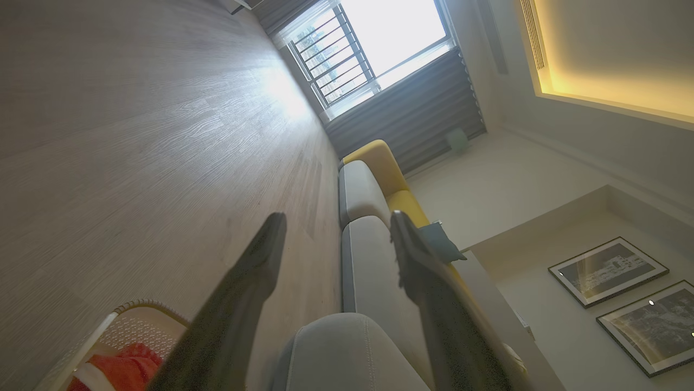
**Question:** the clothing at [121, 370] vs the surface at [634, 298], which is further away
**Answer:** surface at [634, 298]

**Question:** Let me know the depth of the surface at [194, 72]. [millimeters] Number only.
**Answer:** 1197

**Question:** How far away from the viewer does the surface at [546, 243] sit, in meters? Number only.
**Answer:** 2.321

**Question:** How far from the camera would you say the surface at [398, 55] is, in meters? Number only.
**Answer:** 3.393

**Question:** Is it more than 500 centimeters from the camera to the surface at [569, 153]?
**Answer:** no

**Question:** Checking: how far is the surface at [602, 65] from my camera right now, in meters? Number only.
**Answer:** 1.836

